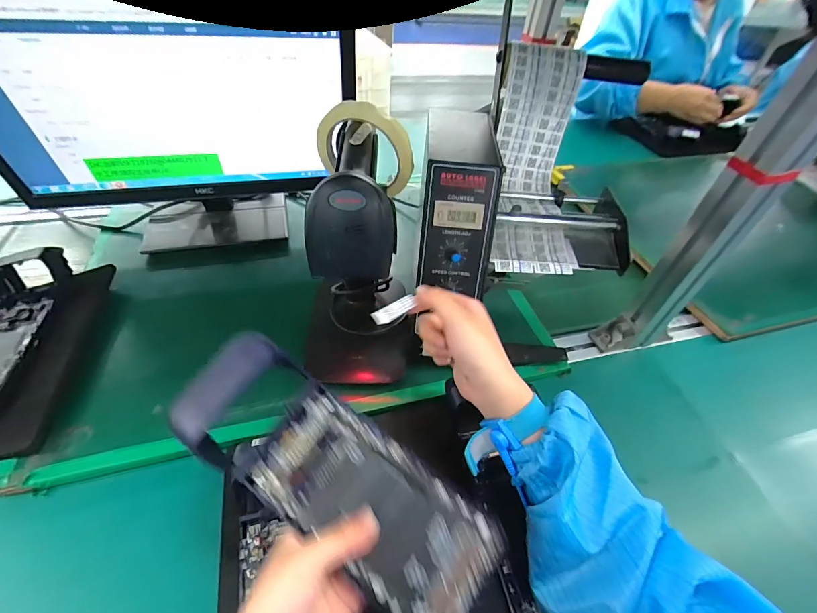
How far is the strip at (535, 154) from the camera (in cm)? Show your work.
Endpoints: (542, 44), (533, 274)
Physical size ≈ 25.5 cm
Size in the image = √((542 − 533)² + (274 − 44)²) = 230 px
Focal length ≈ 380 px
Depth = focal length × physical size ÷ size in the image = 380 × 25.5 ÷ 230 = 42.1 cm
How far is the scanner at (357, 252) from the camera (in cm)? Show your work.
Endpoints: (357, 120), (357, 384)
Physical size ≈ 27.0 cm
Size in the image = 384 − 120 = 264 px
Depth = focal length × physical size ÷ size in the image = 380 × 27.0 ÷ 264 = 38.9 cm
